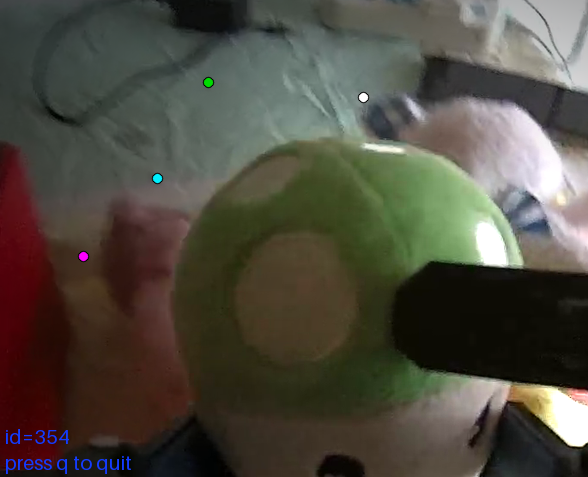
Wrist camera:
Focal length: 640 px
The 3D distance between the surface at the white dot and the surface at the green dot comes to 128 mm.
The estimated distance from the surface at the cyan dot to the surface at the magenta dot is 81 mm.
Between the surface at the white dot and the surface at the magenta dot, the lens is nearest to the surface at the magenta dot.
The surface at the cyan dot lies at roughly 430 mm from the camera.
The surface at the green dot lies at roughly 511 mm from the camera.
